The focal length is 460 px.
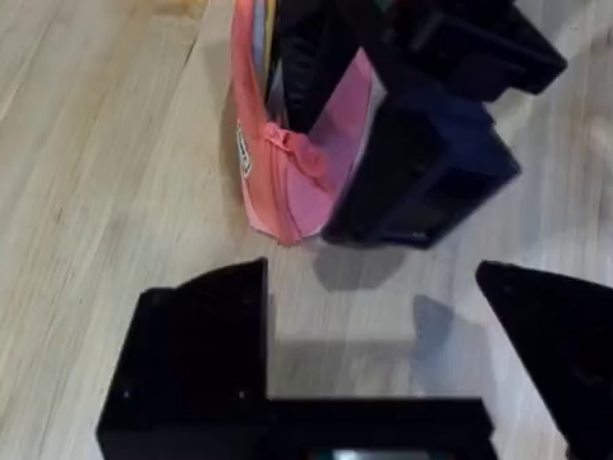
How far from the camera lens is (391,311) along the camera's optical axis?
13.11 inches

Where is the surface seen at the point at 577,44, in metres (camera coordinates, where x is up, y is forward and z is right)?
(0.151, 0.400, 0.220)

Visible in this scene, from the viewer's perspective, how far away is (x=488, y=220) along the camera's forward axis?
0.354 m

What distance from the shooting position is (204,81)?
389 mm

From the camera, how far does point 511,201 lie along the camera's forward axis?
1.175ft

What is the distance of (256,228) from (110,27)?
9.21 inches

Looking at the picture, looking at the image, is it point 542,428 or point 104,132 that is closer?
point 542,428

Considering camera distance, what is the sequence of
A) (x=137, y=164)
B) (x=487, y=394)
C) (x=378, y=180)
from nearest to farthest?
(x=378, y=180), (x=487, y=394), (x=137, y=164)

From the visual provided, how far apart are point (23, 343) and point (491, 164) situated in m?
0.327

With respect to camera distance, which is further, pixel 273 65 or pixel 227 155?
pixel 227 155

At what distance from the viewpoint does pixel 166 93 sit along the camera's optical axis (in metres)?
0.385

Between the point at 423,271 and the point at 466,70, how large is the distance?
187mm

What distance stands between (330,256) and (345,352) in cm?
6.9

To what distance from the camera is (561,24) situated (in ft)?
1.329

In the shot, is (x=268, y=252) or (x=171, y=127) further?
(x=171, y=127)

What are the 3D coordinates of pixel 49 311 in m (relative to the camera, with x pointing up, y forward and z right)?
(-0.060, 0.331, -0.191)

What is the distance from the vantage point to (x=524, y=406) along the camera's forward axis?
316 mm

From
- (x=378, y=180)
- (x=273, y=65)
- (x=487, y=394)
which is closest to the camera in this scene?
(x=378, y=180)

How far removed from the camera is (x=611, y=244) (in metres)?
0.349

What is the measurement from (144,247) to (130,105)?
126 mm

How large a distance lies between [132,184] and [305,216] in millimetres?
151

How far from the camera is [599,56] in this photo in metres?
0.396

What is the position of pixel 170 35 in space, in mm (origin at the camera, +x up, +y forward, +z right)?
(171, 403, -120)
